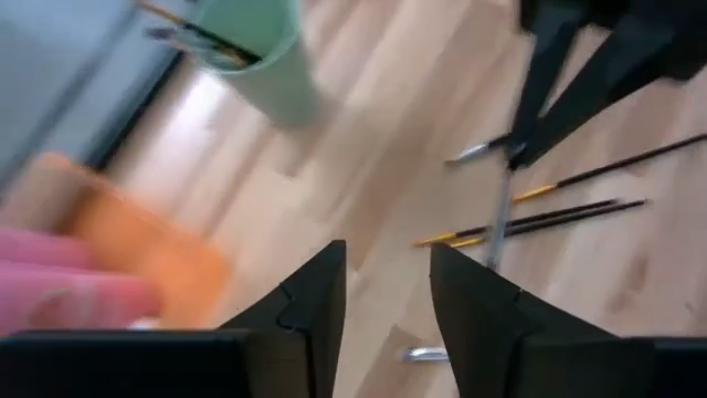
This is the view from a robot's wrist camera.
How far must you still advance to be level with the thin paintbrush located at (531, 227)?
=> 164 mm.
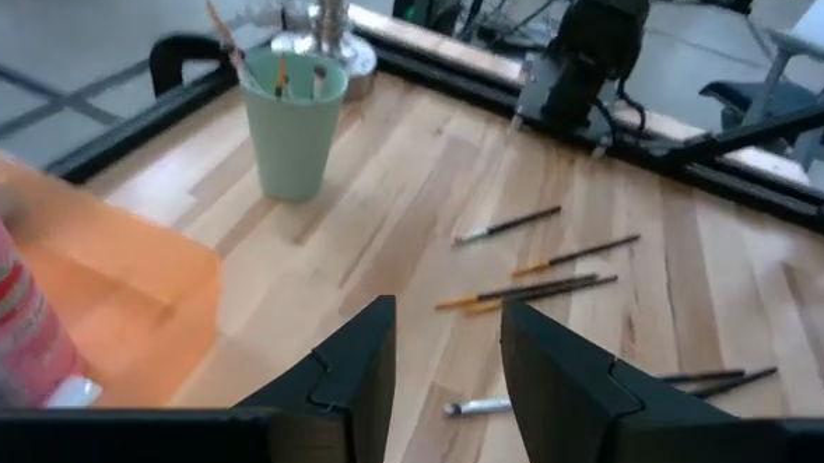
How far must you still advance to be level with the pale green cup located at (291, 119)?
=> 254 mm.
